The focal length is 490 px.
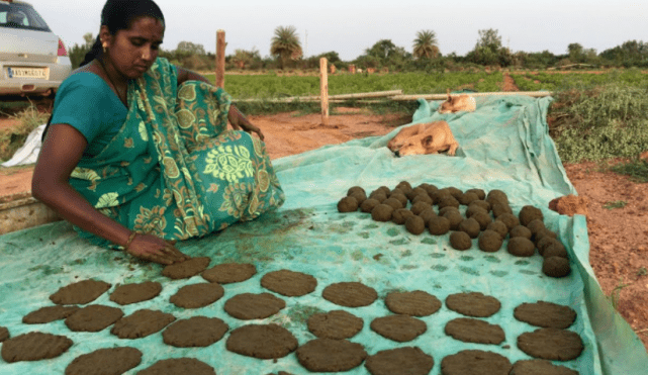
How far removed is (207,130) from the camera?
113 inches

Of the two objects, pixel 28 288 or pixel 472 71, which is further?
pixel 472 71

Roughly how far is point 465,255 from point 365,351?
42.0 inches

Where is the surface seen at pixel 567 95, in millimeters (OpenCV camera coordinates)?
(3139, -1185, 6293)

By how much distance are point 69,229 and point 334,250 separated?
156 cm

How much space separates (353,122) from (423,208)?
218 inches

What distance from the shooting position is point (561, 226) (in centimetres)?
276

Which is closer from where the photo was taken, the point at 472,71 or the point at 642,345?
the point at 642,345

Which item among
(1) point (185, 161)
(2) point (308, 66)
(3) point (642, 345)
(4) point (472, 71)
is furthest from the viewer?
(2) point (308, 66)

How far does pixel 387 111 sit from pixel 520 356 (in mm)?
7353

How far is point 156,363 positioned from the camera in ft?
5.41

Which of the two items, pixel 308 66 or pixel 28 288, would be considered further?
pixel 308 66

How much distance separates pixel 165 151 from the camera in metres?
2.54

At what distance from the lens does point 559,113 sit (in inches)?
238

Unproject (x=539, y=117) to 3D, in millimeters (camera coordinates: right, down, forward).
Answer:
(2383, -772, 5406)

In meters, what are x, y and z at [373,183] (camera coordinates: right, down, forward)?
(0.42, -0.03, 4.13)

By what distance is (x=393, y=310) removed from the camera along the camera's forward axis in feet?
6.70

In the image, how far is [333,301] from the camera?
211cm

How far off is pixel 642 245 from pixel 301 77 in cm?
1920

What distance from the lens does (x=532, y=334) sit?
183cm

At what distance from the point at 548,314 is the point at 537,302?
0.39 ft

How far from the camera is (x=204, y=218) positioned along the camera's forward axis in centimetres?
264

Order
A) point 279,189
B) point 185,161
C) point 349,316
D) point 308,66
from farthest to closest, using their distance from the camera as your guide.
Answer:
1. point 308,66
2. point 279,189
3. point 185,161
4. point 349,316
